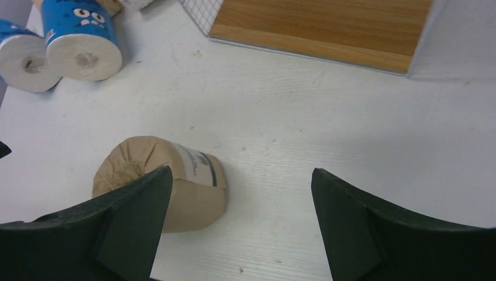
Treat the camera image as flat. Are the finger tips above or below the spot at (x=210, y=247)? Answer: above
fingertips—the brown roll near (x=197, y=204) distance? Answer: approx. 5.9 inches
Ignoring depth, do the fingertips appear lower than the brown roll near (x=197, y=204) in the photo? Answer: no
